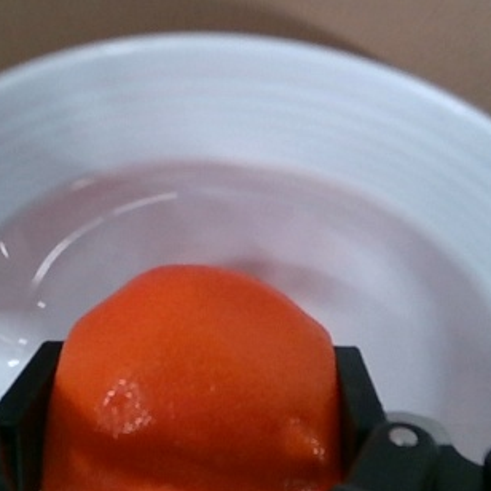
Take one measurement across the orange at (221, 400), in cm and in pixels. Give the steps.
Real size: about 5.9 cm
Endpoints: (51, 400), (337, 400)
Size in the image = 337 - 51 = 286 px
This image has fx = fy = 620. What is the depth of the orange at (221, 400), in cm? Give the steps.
Distance from the camera = focal length * real size / size in the image = 620 * 5.9 / 286 = 12.8 cm
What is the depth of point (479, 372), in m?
0.171
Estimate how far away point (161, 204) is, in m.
0.168
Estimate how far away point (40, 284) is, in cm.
18.0
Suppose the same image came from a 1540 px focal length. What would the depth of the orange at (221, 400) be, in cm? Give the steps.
Distance from the camera = focal length * real size / size in the image = 1540 * 5.9 / 286 = 31.8 cm
